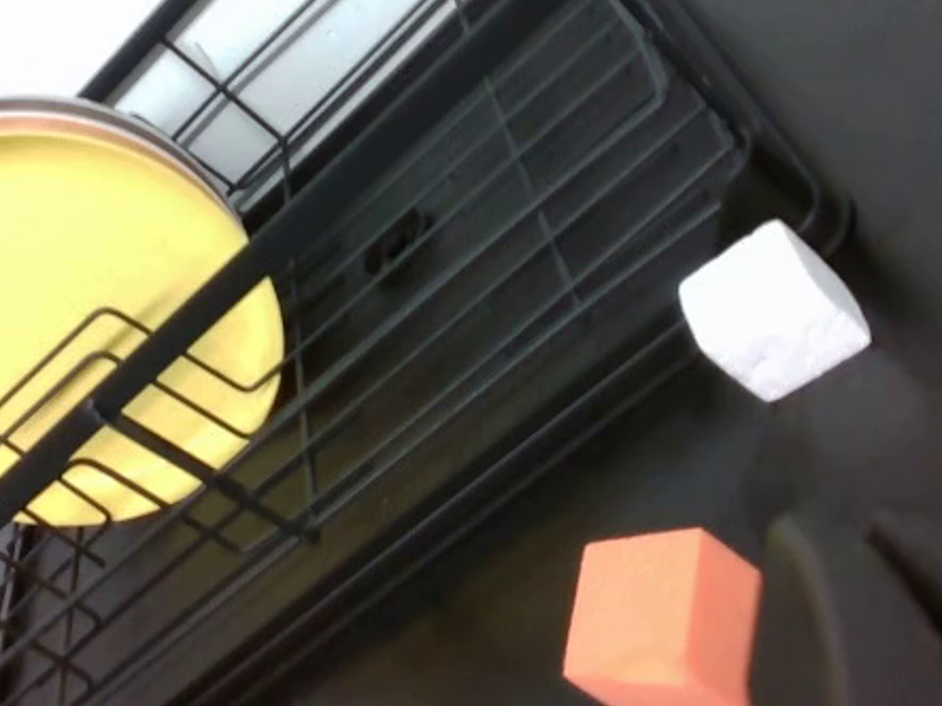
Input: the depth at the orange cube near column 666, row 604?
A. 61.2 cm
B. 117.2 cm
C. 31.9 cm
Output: C. 31.9 cm
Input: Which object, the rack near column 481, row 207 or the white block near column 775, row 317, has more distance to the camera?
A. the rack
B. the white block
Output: A. the rack
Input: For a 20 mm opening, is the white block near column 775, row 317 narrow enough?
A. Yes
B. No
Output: B. No
